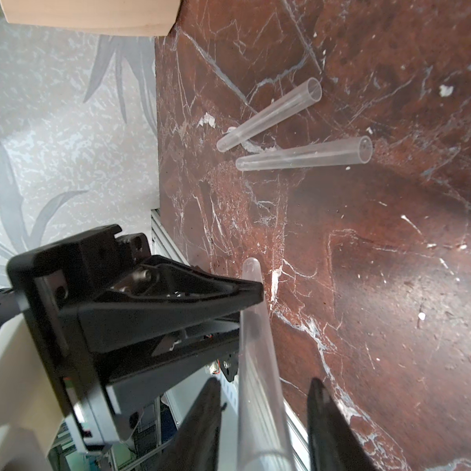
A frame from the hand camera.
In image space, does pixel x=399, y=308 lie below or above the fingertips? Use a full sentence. In the picture, pixel x=399, y=308 is above the fingertips.
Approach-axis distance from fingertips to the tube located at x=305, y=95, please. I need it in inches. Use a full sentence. In the gripper's forward direction, the gap from the tips to the tube located at x=305, y=95 measures 5.8 inches.
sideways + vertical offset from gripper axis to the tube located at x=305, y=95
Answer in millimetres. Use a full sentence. Aligning the claw with the tube located at x=305, y=95 in the end effector's frame takes 30 millimetres to the right and 88 millimetres up.
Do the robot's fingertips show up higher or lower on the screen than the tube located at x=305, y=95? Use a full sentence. The robot's fingertips are lower in the shot.
